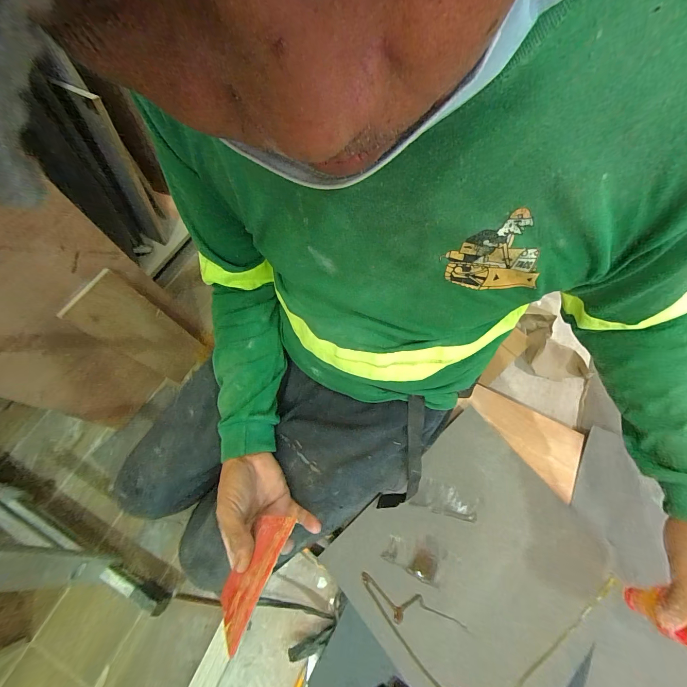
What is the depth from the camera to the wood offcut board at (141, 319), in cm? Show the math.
Opposite edges: (80, 290), (202, 362)
Physical span across the line of sight ≈ 40.1 cm
Span in pixels = sqrt((202 - 80)^2 + (362 - 290)^2) = 142 px
Focal length ≈ 300 px
Depth = focal length * physical span / span in pixels = 300 * 40.1 / 142 = 84.7 cm
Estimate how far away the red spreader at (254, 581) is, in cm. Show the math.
Opposite edges: (293, 517), (228, 655)
Physical span across the line of sight ≈ 16.2 cm
Span in pixels = sqrt((293 - 228)^2 + (655 - 517)^2) = 153 px
Depth = focal length * physical span / span in pixels = 300 * 16.2 / 153 = 31.8 cm
